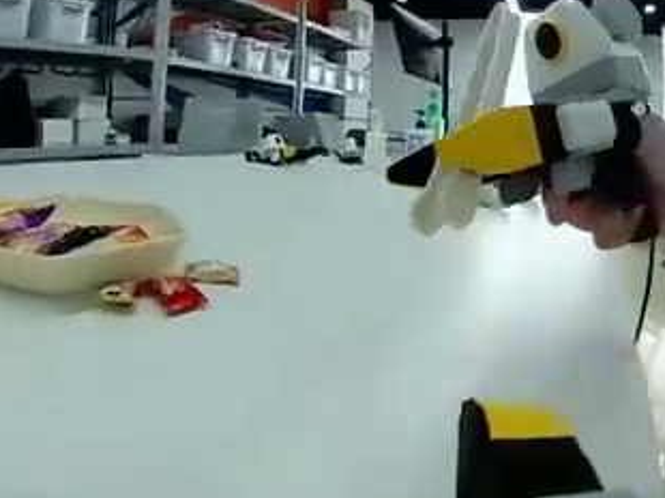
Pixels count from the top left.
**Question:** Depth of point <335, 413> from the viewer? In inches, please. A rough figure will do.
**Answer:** Roughly 8 inches.

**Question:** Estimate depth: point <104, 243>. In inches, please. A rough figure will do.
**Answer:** Roughly 11 inches.

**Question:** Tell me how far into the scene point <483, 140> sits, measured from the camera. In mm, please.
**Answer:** Roughly 177 millimeters.

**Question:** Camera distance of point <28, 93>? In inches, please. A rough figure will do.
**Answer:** Roughly 77 inches.

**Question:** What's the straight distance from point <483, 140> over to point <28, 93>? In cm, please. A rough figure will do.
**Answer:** Roughly 257 centimeters.

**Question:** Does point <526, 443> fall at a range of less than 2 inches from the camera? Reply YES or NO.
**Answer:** NO.

